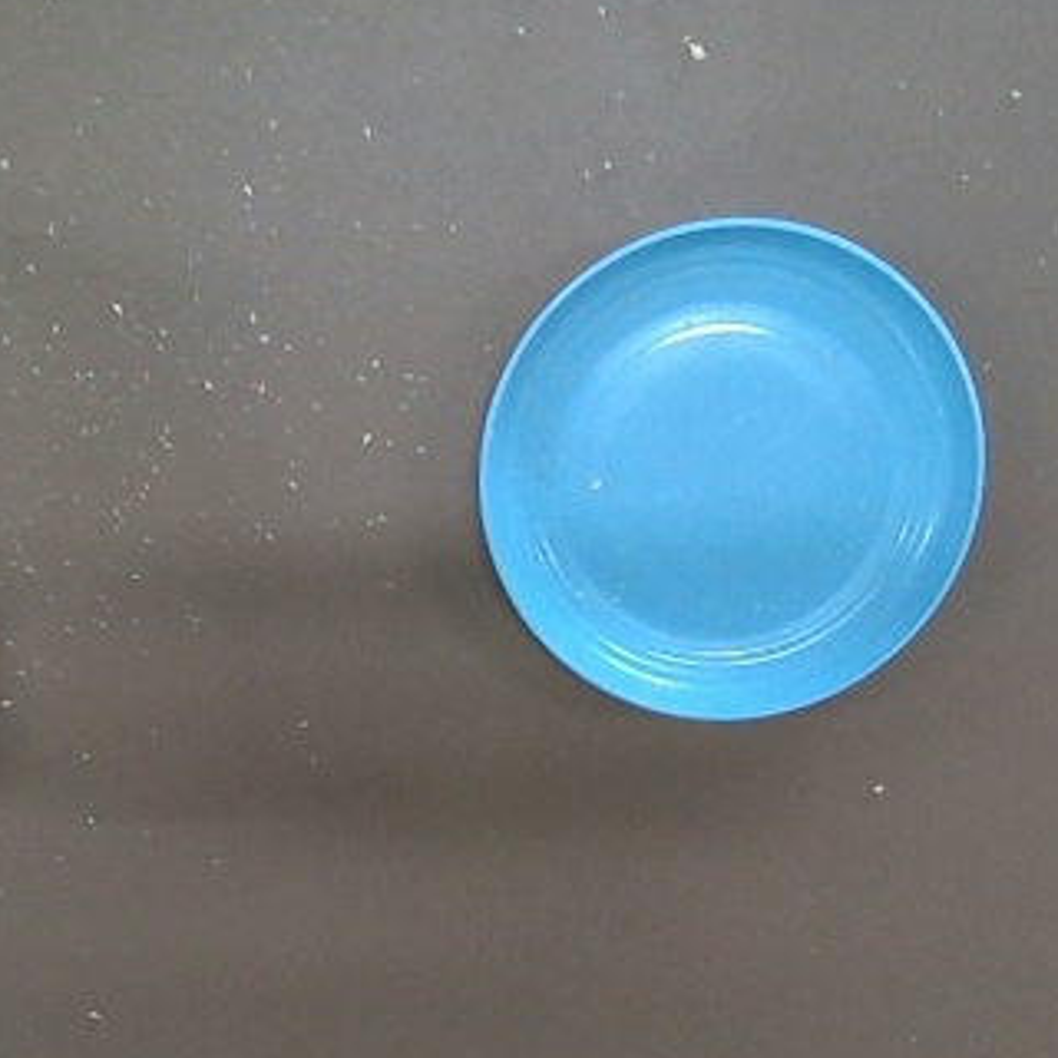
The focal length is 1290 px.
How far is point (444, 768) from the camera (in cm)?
56.9
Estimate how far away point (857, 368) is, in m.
0.50
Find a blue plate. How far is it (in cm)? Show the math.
Position in the image: (732, 471)
Edge pixels: (551, 650), (913, 288)
Span in the image = √((913 − 551)² + (650 − 288)²) = 512 px
Physical span ≈ 19.7 cm
Depth = focal length × physical span / span in the image = 1290 × 19.7 / 512 = 49.6 cm
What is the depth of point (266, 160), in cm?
49.4
